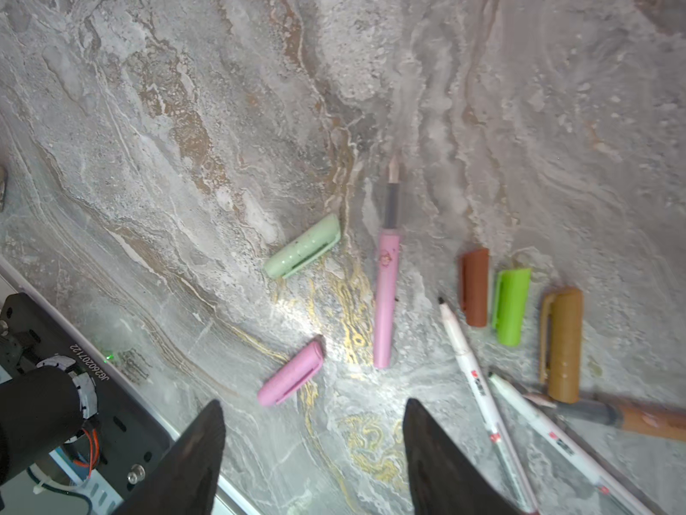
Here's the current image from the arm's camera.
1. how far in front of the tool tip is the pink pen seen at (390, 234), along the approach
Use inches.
3.8 inches
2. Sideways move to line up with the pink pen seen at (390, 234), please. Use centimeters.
right by 4.7 centimeters
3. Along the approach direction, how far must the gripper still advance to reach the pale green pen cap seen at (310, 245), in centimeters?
10.6 centimeters
